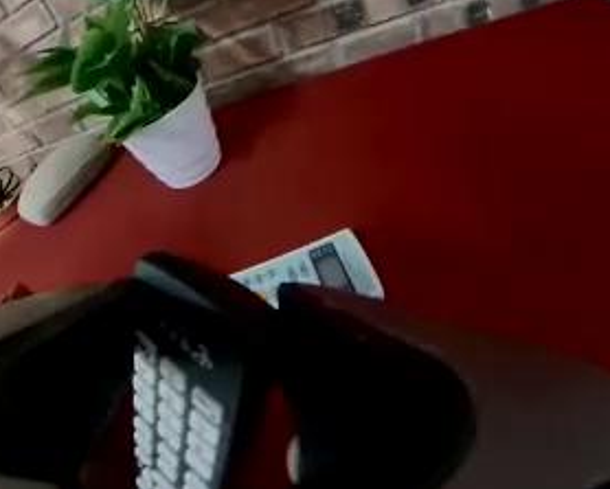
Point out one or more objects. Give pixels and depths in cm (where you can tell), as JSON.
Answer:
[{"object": "white remote", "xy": [310, 268], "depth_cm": 23.6}, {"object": "black remote control", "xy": [178, 439]}]

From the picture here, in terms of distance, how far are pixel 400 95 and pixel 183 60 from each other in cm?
23.6

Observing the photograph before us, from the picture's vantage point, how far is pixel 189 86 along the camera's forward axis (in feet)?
0.85

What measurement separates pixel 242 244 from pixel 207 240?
0.04m

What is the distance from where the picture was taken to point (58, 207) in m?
0.36

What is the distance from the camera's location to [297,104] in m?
0.38

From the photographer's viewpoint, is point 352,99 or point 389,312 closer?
point 389,312

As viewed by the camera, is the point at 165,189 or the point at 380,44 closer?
the point at 165,189

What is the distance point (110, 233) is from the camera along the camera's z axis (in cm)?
33.0

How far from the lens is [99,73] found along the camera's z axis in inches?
8.04

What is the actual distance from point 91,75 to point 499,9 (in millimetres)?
548

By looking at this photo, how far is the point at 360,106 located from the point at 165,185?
240 millimetres

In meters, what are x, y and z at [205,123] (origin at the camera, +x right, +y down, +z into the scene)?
(-0.097, -0.117, 0.302)

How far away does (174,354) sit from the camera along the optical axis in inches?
3.79

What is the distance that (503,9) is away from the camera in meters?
0.40

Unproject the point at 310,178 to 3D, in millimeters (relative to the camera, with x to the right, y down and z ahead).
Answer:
(6, -59, 307)

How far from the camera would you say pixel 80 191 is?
1.243 ft

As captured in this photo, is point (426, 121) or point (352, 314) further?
point (426, 121)
